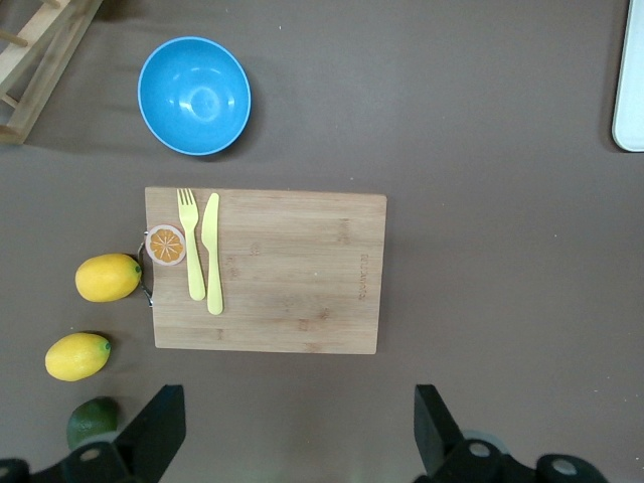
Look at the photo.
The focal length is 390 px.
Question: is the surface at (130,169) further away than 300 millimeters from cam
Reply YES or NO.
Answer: YES

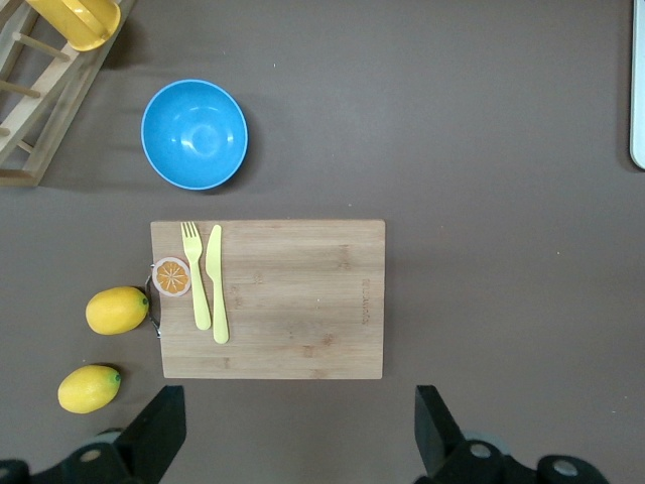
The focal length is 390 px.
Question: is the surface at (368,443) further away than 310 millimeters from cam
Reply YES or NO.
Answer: YES

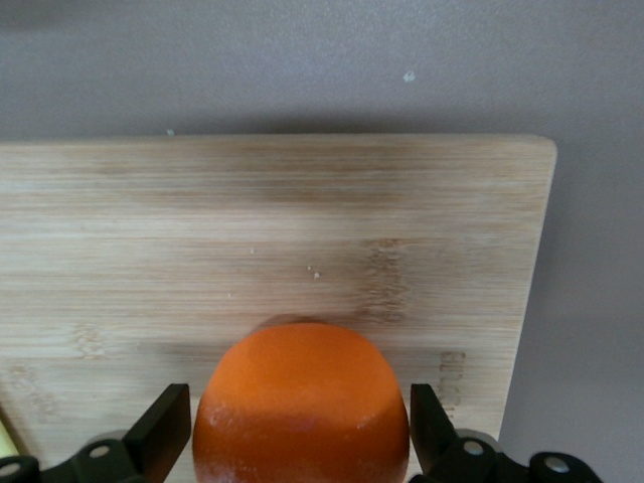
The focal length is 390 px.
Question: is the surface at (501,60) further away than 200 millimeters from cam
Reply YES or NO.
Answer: NO

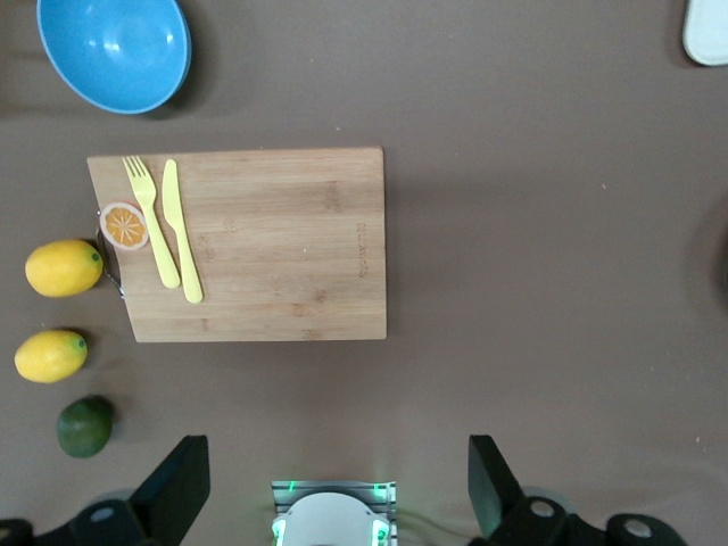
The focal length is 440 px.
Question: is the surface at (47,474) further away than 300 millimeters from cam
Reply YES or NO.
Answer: YES

